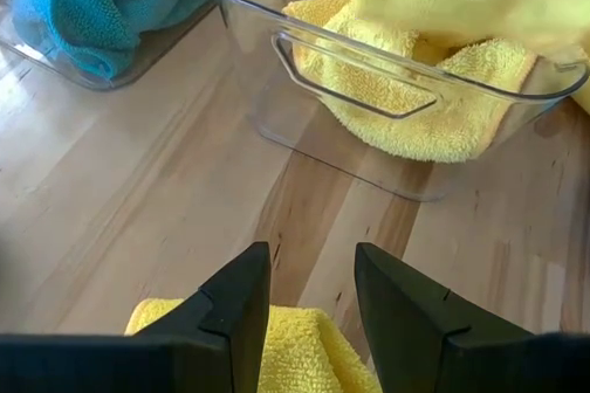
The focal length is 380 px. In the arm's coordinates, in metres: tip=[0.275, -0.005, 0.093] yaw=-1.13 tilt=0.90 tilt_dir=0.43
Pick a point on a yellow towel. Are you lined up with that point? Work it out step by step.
Yellow towel: pixel (315, 372)
Where the gripper would land if it went straight down: (307, 304)
Offset right in the picture ≈ 0.002 m
Offset up in the picture ≈ -0.024 m
Picture right, in the arm's axes = (cos(yaw), sin(yaw)) = (cos(-1.13), sin(-1.13)) = (0.427, -0.904)
Picture up, in the arm's axes = (-sin(yaw), cos(yaw)) = (0.904, 0.427)
Move = offset right · picture right + offset up · picture up = 0.002 · (0.427, -0.904) + (-0.024) · (0.904, 0.427) = (-0.021, -0.012) m
Target = tip + move = (0.275, -0.005) + (-0.021, -0.012) = (0.254, -0.017) m
Distance to move = √((-0.021)² + (-0.012)²) = 0.024 m
Lined up (within 0.02 m)? 0.024 ≥ 0.02, so no
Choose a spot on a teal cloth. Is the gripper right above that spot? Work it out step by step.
Teal cloth: pixel (81, 19)
Where the gripper would land if it went straight down: (307, 304)
Offset right in the picture ≈ -0.133 m
Offset up in the picture ≈ 0.171 m
Picture right, in the arm's axes = (cos(yaw), sin(yaw)) = (cos(-1.13), sin(-1.13)) = (0.427, -0.904)
Picture up, in the arm's axes = (-sin(yaw), cos(yaw)) = (0.904, 0.427)
Move = offset right · picture right + offset up · picture up = -0.133 · (0.427, -0.904) + 0.171 · (0.904, 0.427) = (0.098, 0.193) m
Target = tip + move = (0.275, -0.005) + (0.098, 0.193) = (0.373, 0.188) m
Distance to move = √(0.098² + 0.193²) = 0.216 m
Lined up (within 0.02 m)? 0.216 ≥ 0.02, so no
